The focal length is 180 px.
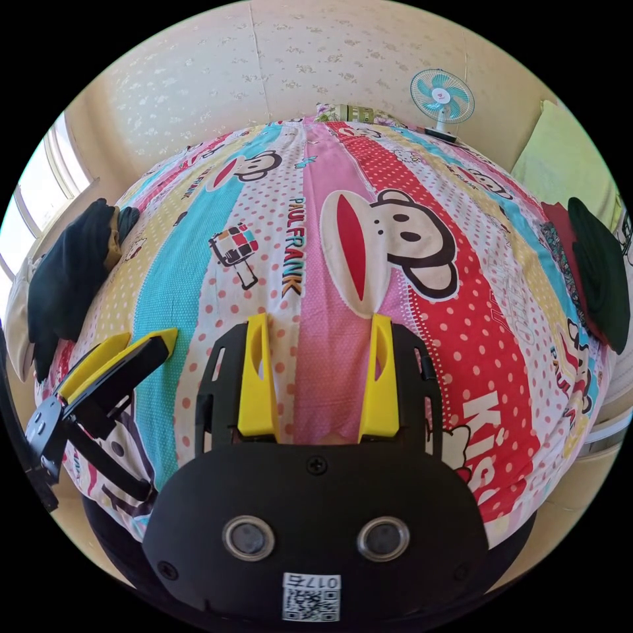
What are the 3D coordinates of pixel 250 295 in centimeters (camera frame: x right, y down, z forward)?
(-6.0, -2.7, 16.7)

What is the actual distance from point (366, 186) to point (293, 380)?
31.1 centimetres

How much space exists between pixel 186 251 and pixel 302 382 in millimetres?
225

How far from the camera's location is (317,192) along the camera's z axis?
0.810ft

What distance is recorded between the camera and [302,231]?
0.676 feet

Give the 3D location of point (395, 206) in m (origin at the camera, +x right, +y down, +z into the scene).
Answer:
(0.118, -0.168, 0.219)

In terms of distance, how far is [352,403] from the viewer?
0.12m

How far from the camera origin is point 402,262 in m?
0.17

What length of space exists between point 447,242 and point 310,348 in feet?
0.70

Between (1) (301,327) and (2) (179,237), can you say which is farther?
(2) (179,237)

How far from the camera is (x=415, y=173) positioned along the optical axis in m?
0.27

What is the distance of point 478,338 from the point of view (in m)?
0.13

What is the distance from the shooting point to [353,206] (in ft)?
0.73

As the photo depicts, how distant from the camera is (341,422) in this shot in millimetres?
113

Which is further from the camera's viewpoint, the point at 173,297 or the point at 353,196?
the point at 353,196

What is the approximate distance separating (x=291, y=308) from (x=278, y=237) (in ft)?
0.34

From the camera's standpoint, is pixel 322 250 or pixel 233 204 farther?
pixel 233 204

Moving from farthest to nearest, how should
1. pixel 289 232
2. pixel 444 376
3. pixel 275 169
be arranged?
pixel 275 169, pixel 289 232, pixel 444 376

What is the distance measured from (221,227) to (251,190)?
0.11 meters

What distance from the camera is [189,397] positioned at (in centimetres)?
12.2

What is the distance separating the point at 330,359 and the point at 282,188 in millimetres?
286

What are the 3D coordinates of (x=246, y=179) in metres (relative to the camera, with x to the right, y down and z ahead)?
(-0.132, -0.284, 0.284)

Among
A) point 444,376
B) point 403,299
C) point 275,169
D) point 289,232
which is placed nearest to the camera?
point 444,376
